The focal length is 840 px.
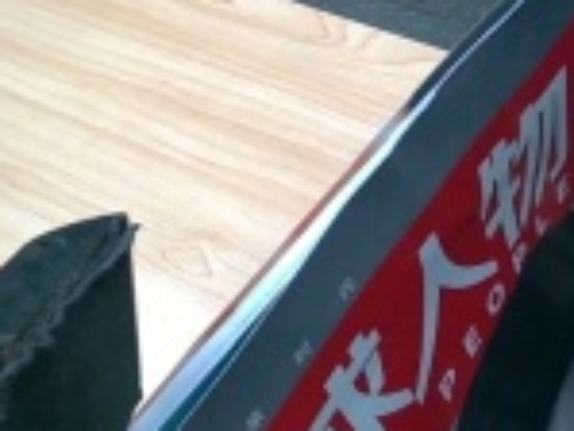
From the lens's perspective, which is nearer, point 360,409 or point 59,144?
point 360,409

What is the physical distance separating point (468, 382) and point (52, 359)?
0.101 m

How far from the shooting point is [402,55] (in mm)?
486

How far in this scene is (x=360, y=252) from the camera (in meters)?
0.117

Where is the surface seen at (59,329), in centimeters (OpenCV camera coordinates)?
(-1.9, 1.0, 7.3)

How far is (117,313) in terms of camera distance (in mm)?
87

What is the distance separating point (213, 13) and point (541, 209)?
0.399m

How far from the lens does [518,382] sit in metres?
0.173

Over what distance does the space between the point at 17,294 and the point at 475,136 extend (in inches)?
3.08

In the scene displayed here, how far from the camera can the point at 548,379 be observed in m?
0.187

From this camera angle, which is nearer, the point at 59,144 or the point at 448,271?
the point at 448,271

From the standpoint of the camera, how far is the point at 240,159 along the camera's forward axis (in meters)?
0.461

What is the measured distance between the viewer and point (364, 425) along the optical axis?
13.0 cm

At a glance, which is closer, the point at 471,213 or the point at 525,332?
the point at 471,213

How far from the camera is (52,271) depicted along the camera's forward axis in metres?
0.081

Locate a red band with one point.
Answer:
[406, 405]

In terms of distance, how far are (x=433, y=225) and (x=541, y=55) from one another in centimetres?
3.5

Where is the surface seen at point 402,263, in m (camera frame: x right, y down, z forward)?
(0.018, 0.007, 0.127)
